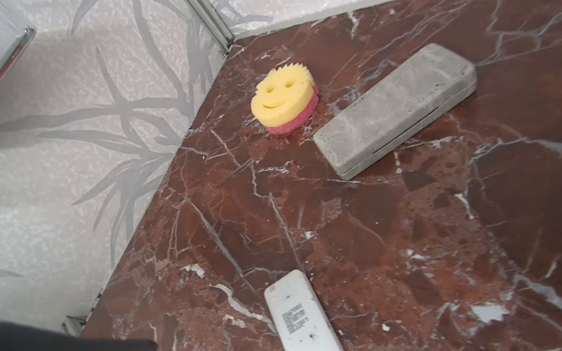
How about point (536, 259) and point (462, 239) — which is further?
point (462, 239)

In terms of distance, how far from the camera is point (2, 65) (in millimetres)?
357

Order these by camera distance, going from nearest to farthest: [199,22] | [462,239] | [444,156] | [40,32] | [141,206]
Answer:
[462,239], [444,156], [40,32], [141,206], [199,22]

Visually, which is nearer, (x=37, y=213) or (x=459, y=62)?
(x=459, y=62)

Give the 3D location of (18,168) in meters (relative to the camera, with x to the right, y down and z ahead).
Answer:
(-0.483, -0.015, 0.463)

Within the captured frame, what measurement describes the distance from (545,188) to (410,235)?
105mm

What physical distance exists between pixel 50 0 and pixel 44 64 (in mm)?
105

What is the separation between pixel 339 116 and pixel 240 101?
0.830 ft

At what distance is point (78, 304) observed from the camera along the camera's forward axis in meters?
0.577

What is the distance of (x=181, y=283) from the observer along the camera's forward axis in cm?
44.7

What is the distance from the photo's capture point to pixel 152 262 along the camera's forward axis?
502mm

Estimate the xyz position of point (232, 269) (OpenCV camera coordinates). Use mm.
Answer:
(-72, 126, 415)

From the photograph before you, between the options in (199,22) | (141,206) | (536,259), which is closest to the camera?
(536,259)

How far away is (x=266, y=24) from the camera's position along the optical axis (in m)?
0.696

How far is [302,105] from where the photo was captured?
0.464 metres

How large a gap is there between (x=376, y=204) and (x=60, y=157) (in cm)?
56.1

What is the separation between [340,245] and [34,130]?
556 millimetres

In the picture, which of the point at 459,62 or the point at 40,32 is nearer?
the point at 459,62

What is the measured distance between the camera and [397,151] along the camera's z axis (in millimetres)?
389

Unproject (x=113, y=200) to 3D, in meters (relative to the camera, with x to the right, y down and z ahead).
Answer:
(-0.380, 0.054, 0.610)

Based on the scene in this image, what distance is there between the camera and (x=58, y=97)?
503mm

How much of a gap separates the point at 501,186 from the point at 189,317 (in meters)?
0.385

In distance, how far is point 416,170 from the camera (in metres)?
0.367
